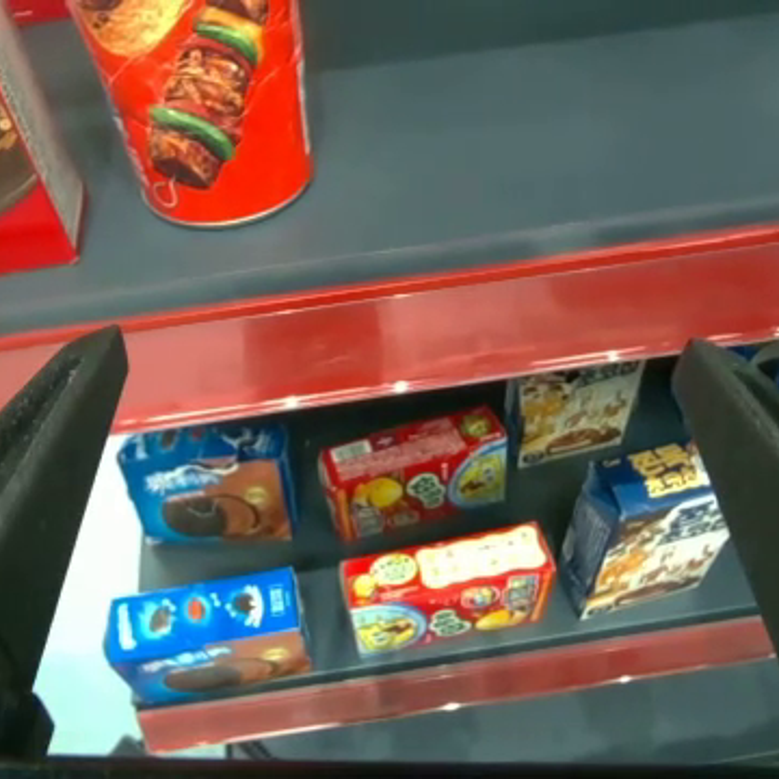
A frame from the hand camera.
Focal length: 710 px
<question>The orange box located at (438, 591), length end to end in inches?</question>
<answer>5.8 in.</answer>
